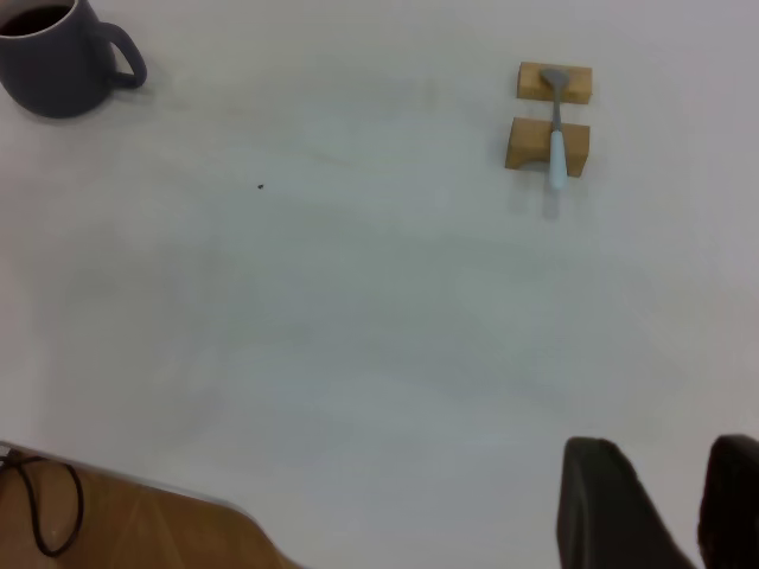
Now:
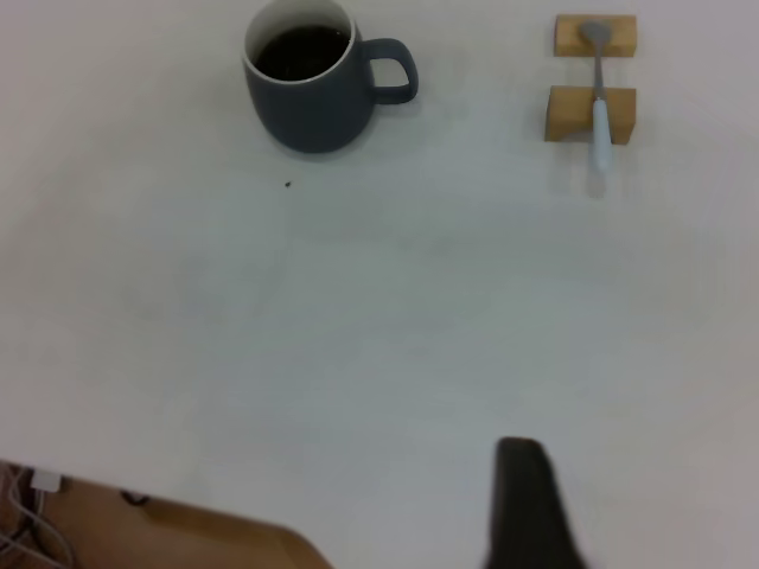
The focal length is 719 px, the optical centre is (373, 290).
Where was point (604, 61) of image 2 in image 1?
[561, 104]
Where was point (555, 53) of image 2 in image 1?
[518, 95]
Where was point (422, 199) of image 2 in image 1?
[389, 208]
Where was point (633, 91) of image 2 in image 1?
[587, 128]
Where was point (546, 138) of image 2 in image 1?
[506, 165]
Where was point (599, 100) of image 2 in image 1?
[557, 131]
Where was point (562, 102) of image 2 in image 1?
[523, 132]
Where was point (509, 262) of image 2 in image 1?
[467, 270]
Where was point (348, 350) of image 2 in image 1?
[307, 339]
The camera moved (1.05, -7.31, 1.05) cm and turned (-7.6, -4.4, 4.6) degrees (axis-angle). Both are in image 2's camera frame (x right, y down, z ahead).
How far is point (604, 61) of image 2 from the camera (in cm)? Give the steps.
In image 1: (561, 104)
Lens distortion: small
Without the rotation = (561, 104) rotated by (7.6, 4.4, -4.6) degrees = (611, -26)
Disparity in y = -26 − 61 = -87 px
Pixels from centre = -26 − 290 = -316 px
Depth = (focal length × move down − pixels from centre × move ahead) ÷ disparity = (719 × (-7.31) − (-316) × 1.05) ÷ (-87) = (-5255.89 − (-331.8)) ÷ (-87) = -4924.09 ÷ (-87) = 56.6 cm
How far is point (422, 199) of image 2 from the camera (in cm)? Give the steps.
In image 1: (389, 208)
Lens distortion: small
Without the rotation = (389, 208) rotated by (7.6, 4.4, -4.6) degrees = (435, 105)
Disparity in y = 105 − 199 = -94 px
Pixels from centre = 105 − 290 = -185 px
Depth = (focal length × move down − pixels from centre × move ahead) ÷ disparity = (719 × (-7.31) − (-185) × 1.05) ÷ (-94) = (-5255.89 − (-194.25)) ÷ (-94) = -5061.64 ÷ (-94) = 53.8 cm
